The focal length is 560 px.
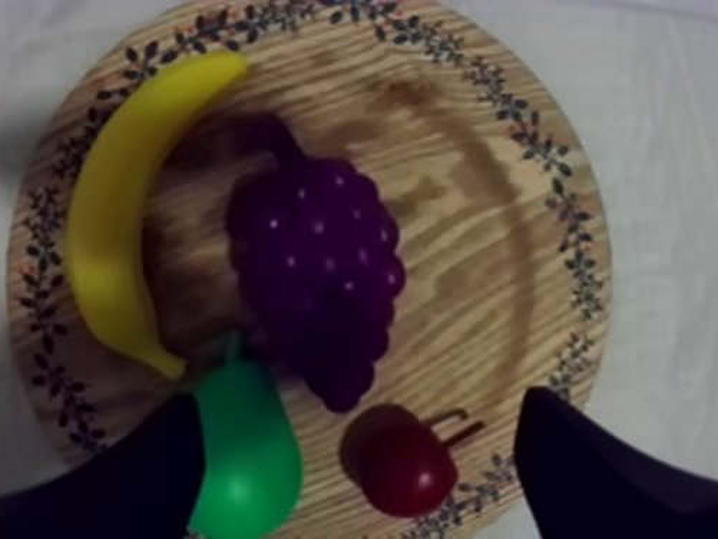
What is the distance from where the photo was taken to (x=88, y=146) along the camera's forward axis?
246 mm

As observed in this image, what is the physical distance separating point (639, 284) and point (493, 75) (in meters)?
0.15

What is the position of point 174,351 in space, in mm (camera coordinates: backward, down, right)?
(-270, 42, -94)

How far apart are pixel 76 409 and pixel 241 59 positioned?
0.19 metres

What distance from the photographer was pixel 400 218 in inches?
11.05

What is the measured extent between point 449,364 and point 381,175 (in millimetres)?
106

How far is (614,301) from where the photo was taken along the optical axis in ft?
1.00

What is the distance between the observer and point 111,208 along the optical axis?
0.730 ft

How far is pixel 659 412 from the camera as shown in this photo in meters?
0.32

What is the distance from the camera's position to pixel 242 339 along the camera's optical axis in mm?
272

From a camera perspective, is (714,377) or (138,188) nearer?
(138,188)

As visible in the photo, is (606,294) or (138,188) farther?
(606,294)

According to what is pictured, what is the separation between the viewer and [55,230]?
24.6 centimetres

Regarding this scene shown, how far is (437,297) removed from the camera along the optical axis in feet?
0.94

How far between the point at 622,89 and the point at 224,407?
0.29m

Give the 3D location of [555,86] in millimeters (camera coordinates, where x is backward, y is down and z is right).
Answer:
(-290, -104, 112)

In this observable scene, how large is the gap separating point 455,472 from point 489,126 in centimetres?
18.0

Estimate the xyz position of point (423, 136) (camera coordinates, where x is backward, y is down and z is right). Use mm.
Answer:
(-279, -68, 33)

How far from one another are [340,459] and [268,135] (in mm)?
172

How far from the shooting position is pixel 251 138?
267 millimetres

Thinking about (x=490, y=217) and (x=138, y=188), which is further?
(x=490, y=217)
